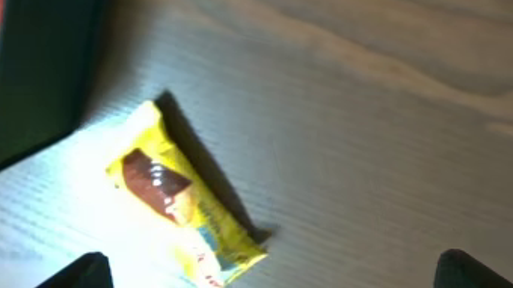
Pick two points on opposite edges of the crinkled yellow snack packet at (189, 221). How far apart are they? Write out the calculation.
Physical size: about 10.5 cm
Endpoints: (122, 130), (232, 279)
Size in the image = sqrt((232 - 122)^2 + (279 - 130)^2) = 185 px
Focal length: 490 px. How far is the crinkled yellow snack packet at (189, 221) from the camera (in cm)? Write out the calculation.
Distance from the camera = focal length * physical size / size in the image = 490 * 10.5 / 185 = 27.8 cm
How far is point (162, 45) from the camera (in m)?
0.276
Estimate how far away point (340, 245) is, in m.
0.285
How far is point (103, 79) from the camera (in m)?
0.285
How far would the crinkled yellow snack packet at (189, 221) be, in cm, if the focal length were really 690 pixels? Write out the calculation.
Distance from the camera = focal length * physical size / size in the image = 690 * 10.5 / 185 = 39.2 cm
